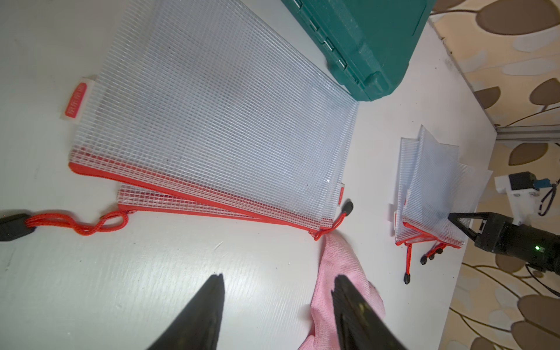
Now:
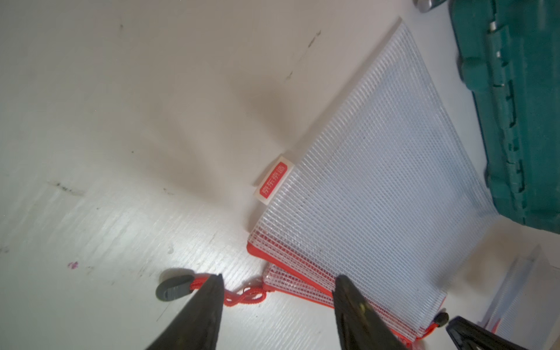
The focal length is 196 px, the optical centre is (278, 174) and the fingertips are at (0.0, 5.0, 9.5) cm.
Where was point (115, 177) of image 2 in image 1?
out of view
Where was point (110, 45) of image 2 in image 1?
out of view
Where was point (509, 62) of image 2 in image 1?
out of view
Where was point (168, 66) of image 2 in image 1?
out of view
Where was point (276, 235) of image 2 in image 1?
[105, 151]
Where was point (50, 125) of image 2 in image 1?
out of view
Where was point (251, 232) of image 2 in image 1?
[71, 152]
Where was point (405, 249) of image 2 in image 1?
[273, 148]
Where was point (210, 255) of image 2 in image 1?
[40, 190]
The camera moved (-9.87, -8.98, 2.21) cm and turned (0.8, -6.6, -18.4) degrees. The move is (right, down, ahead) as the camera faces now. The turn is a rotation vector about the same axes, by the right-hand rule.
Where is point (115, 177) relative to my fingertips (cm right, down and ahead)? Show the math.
Match in image 1: out of view, so can't triangulate
Estimated depth ~ 10.2 cm
Right of the camera = (x - centre x) * depth / focal length = (115 - 278) * 10.2 / 196 = -8.5 cm
Down from the camera = (y - centre y) * depth / focal length = (177 - 174) * 10.2 / 196 = 0.2 cm
Offset = (right, down, depth) - fingertips = (-8.5, 0.2, 10.2) - (0.0, 5.0, 9.5) = (-8.5, -4.8, 0.7) cm
Between the fingers? no
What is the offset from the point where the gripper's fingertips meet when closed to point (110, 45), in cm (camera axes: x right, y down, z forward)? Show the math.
Match in image 1: out of view, so can't triangulate
Estimated depth ~ 8.9 cm
Right of the camera ~ -7.6 cm
Down from the camera ~ -5.5 cm
Offset = (right, down, depth) - fingertips = (-7.6, -5.5, 8.9) - (0.0, 5.0, 9.5) = (-7.6, -10.5, -0.6) cm
Between the fingers? no
